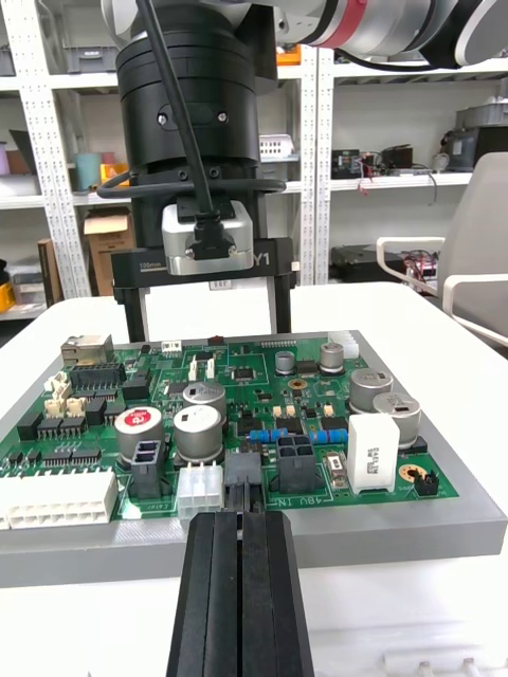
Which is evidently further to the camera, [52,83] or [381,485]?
[52,83]

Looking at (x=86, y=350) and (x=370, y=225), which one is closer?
(x=86, y=350)

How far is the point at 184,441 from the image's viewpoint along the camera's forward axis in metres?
0.155

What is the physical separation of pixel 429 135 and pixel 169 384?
2.902 metres

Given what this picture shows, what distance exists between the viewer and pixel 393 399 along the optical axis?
0.546 ft

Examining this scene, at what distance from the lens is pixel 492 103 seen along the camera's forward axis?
7.192ft

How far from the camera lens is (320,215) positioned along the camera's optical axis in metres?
2.246

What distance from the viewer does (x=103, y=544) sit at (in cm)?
12.6

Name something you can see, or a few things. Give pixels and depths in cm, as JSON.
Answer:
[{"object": "white relay block", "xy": [370, 453], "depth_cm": 13.5}, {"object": "white connector", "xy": [198, 489], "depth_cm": 13.4}]

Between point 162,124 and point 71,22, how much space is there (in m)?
2.438

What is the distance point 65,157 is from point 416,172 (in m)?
1.915

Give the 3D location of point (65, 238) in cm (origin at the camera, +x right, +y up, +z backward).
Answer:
(-98.1, 52.3, -218.8)

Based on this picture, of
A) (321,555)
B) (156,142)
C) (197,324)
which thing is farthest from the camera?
(197,324)

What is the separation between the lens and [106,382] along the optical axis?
22.0 cm

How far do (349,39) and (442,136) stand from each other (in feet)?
8.870

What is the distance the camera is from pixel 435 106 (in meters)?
2.492

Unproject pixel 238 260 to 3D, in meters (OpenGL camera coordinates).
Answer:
(-0.005, 0.035, -0.190)

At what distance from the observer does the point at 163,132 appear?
23.0cm
